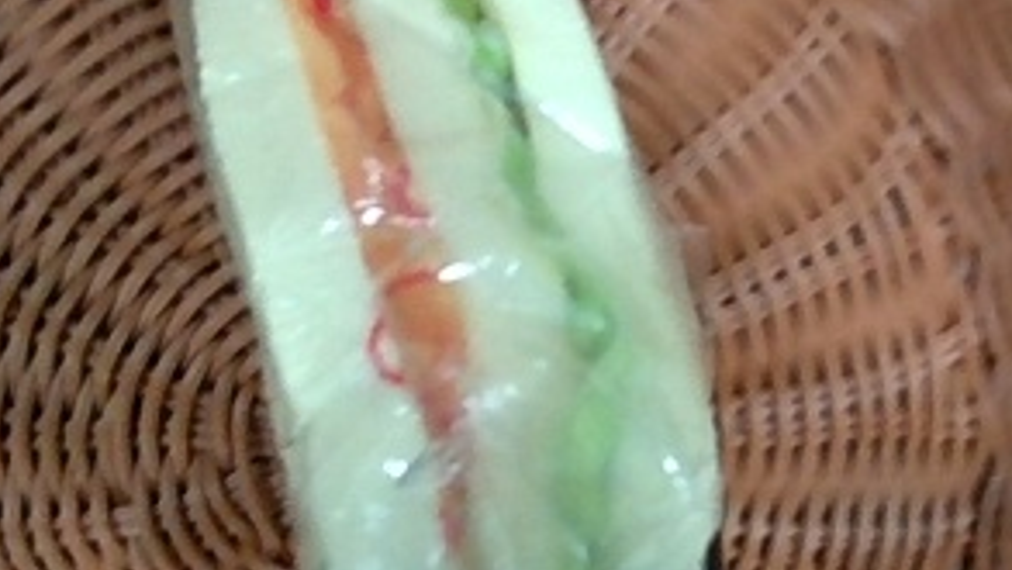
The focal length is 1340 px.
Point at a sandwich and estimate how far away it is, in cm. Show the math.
Location: (454, 250)
Opposite edges: (277, 445), (707, 375)
Span in the image = sqrt((707 - 277)^2 + (445 - 375)^2) = 436 px
Actual span: about 4.6 cm
Depth = focal length * actual span / span in the image = 1340 * 4.6 / 436 = 14.1 cm
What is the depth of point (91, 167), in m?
0.223
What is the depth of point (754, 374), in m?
0.232
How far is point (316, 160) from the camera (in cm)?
14.4
